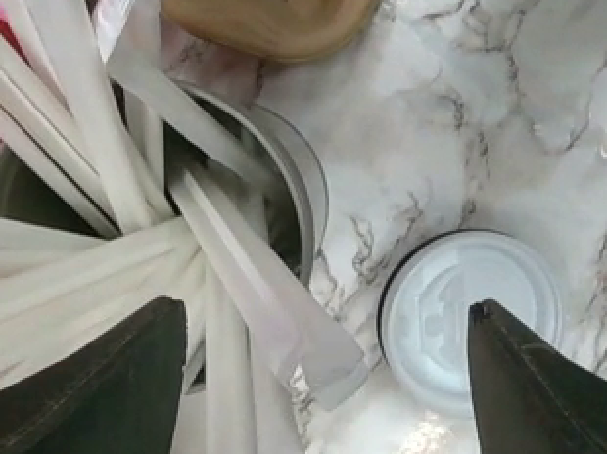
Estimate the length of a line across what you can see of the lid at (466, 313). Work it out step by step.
Actual size ≈ 9.1 cm
Edges: (396, 373), (537, 255)
Size in pixels = √((537 − 396)² + (373 − 255)²) = 184 px
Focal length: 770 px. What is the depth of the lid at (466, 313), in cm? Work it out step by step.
Depth = focal length × actual size / size in pixels = 770 × 9.1 / 184 = 38.1 cm
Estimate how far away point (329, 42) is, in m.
0.33
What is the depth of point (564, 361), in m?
0.11
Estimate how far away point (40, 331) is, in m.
0.22
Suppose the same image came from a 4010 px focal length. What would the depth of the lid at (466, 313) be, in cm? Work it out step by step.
Depth = focal length × actual size / size in pixels = 4010 × 9.1 / 184 = 198.3 cm
